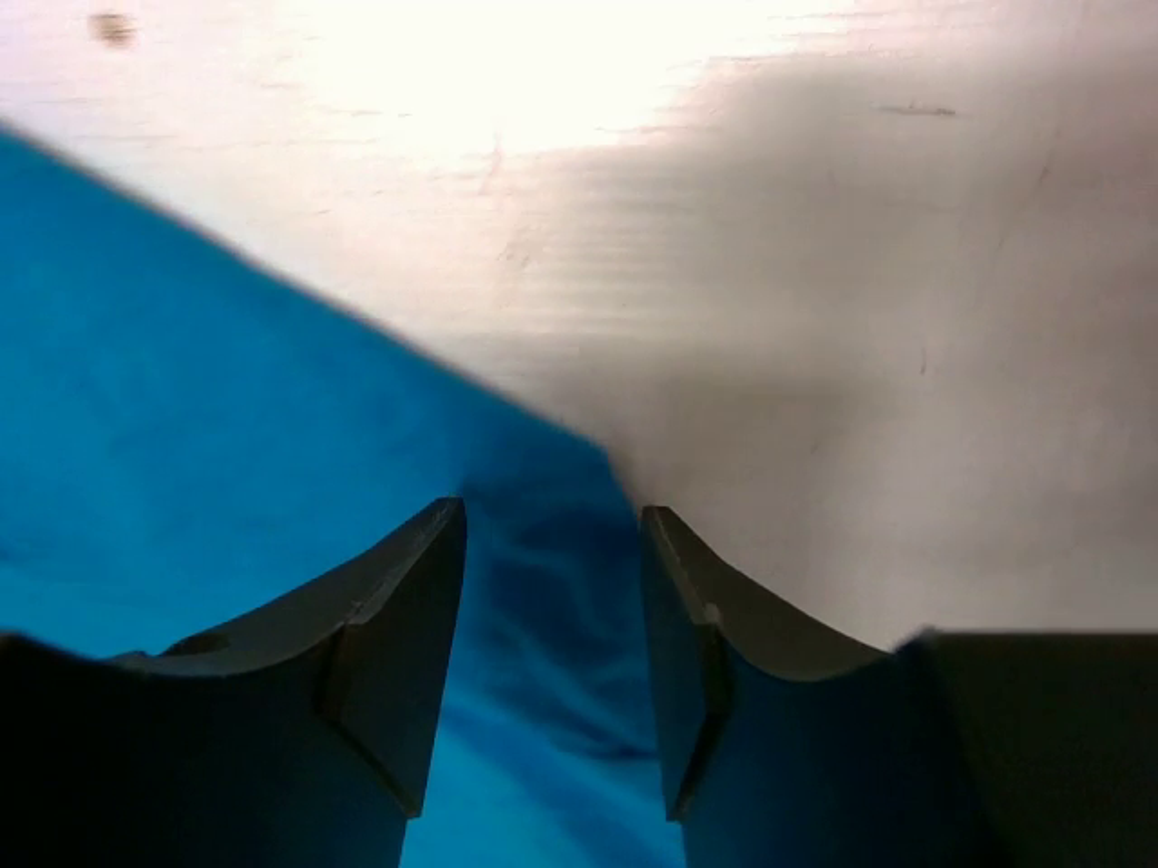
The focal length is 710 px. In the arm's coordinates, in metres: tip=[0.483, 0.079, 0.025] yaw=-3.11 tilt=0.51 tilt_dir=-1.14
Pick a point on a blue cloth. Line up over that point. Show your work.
Blue cloth: pixel (214, 434)
Spot straight below the gripper: (558, 506)
Error right in the image: about -0.083 m
Error up in the image: about 0.010 m
Image right, in the arm's axes = (cos(yaw), sin(yaw)) = (cos(-3.11), sin(-3.11)) = (-1.000, -0.032)
Image up, in the arm's axes = (-sin(yaw), cos(yaw)) = (0.032, -1.000)
Move = error right * image right + error up * image up = -0.083 * (-1.000, -0.032) + 0.010 * (0.032, -1.000) = (0.083, -0.007) m
New position = tip + move = (0.483, 0.079) + (0.083, -0.007) = (0.566, 0.072) m
Distance to move = sqrt(0.083^2 + (-0.007)^2) = 0.083 m
Already lined up (within 0.02 m)? 0.083 >= 0.02, so no
